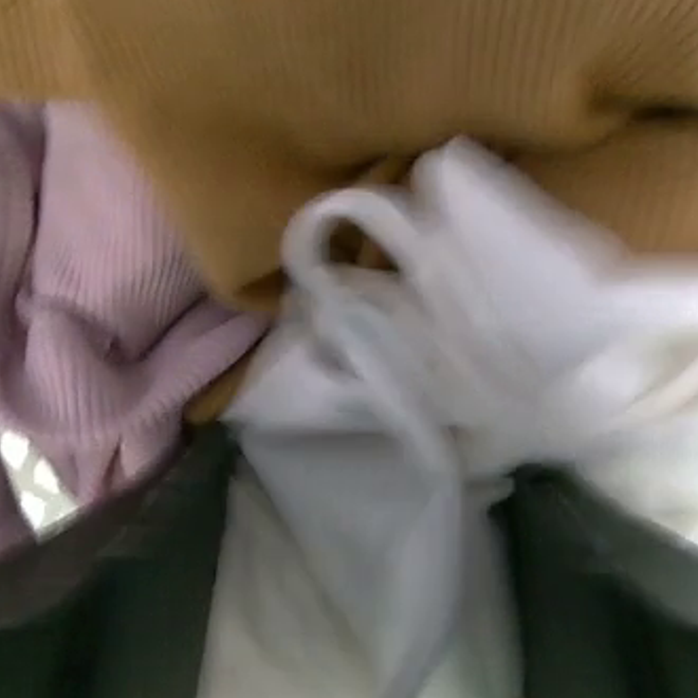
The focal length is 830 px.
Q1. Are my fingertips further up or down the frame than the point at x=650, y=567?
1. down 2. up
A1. 2

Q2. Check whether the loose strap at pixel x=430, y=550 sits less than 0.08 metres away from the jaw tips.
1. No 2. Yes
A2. 2

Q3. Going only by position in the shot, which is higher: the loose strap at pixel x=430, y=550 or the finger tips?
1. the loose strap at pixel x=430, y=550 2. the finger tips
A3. 2

